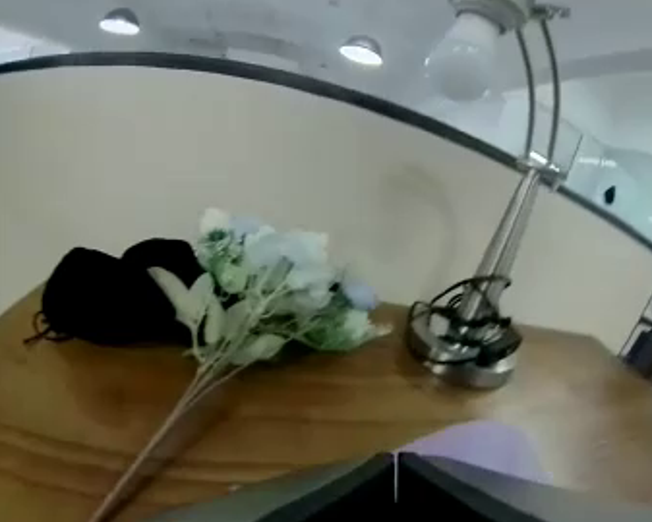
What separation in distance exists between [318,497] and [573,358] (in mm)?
533

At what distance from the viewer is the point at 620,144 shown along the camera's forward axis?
241.5cm

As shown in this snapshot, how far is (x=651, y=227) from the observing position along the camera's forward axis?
1.941m

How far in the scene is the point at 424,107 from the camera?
3.836 meters

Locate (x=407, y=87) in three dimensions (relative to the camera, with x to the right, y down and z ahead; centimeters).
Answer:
(102.8, -246.3, 379.2)

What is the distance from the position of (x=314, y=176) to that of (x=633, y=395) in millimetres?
606

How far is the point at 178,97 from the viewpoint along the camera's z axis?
332 mm

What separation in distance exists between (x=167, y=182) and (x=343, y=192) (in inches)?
8.70

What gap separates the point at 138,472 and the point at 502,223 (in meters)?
0.378

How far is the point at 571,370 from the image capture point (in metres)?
0.329

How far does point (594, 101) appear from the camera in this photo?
238.9 centimetres

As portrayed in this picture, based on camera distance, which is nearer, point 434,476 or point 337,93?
point 434,476

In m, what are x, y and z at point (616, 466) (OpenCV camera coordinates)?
(0.286, 0.201, 0.155)

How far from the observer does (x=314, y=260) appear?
0.804 ft

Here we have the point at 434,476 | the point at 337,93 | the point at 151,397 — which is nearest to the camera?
the point at 434,476

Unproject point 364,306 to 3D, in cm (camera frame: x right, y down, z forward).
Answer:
(3.6, 4.3, 27.7)

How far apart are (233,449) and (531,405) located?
304 mm

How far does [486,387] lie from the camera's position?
266 mm

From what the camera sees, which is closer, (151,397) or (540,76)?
(151,397)

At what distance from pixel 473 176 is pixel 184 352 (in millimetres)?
409

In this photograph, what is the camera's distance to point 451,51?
0.536 ft

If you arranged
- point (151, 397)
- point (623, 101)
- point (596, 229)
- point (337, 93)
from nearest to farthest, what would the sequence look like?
point (151, 397) < point (337, 93) < point (596, 229) < point (623, 101)

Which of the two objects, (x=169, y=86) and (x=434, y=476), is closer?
(x=434, y=476)
